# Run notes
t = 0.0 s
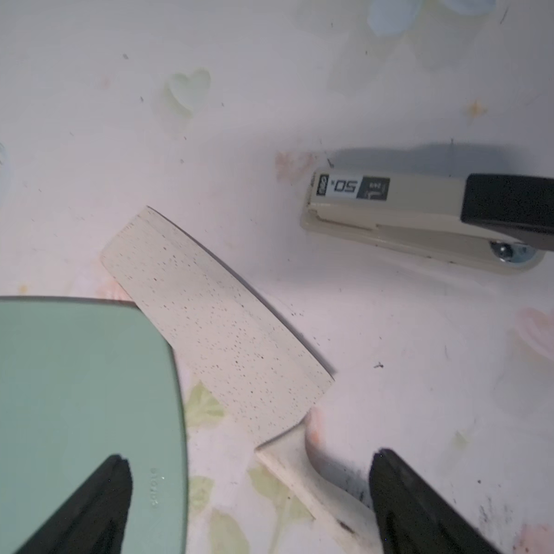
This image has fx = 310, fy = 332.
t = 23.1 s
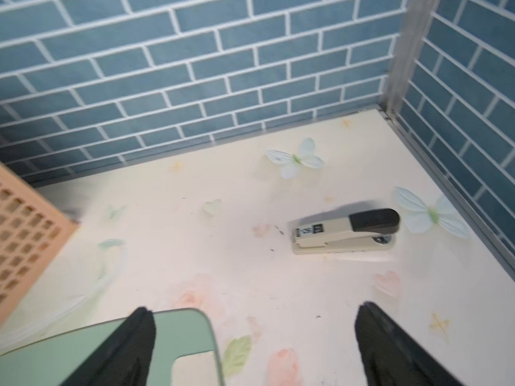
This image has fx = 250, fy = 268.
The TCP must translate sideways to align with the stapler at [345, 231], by 14 cm right.
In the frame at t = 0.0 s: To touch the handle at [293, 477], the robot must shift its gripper 3 cm right, 12 cm down and 7 cm forward.
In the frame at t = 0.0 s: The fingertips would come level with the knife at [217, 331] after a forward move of 13 cm.
